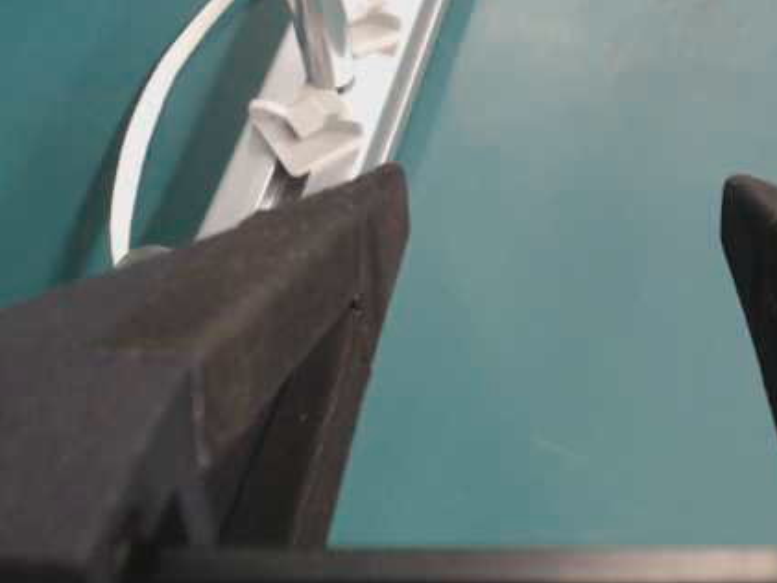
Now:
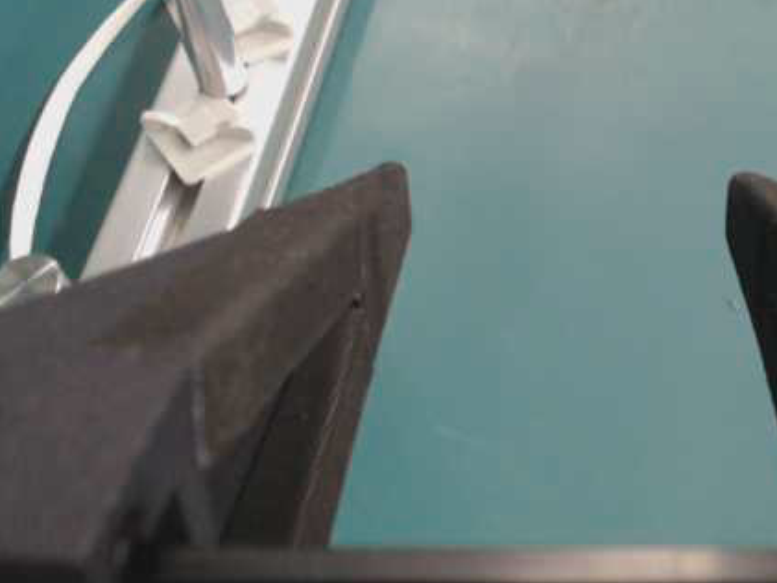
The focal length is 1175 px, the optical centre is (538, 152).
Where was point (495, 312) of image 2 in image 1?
[595, 319]
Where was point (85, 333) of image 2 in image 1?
on the gripper
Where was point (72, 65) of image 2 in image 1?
[173, 49]
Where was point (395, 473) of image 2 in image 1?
[491, 479]
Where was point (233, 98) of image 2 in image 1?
[340, 90]
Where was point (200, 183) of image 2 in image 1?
[306, 176]
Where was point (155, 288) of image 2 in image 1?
on the gripper
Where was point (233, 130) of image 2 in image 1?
[341, 122]
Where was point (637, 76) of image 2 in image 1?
[744, 83]
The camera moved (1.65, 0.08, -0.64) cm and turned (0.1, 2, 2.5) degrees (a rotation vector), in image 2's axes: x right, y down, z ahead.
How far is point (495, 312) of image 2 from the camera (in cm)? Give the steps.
Same point in image 1: (595, 319)
Lens distortion: small
With the camera's turn undone = (595, 319) rotated by (-0.1, -2, -2.5) degrees = (561, 319)
Parallax in x = 561 - 495 = 66 px
Pixels from centre = 561 - 538 = 23 px
Depth = (focal length * move right - pixels from centre * move ahead) / parallax = (1175 * 1.65 - 23 * (-0.64)) / 66 = (1938.75 - (-14.72)) / 66 = 1953.47 / 66 = 29.6 cm
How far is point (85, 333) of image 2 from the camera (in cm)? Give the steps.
Same point in image 1: it moves with the camera, so can't triangulate
Estimated depth ≈ 9.4 cm
